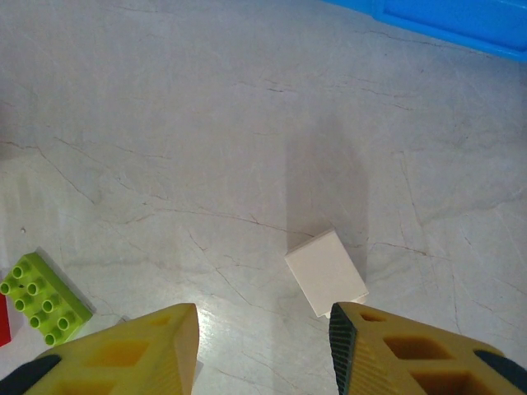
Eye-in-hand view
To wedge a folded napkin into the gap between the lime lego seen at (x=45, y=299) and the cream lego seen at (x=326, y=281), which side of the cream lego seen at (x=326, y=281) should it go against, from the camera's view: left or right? left
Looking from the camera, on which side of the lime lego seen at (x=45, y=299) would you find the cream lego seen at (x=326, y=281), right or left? right
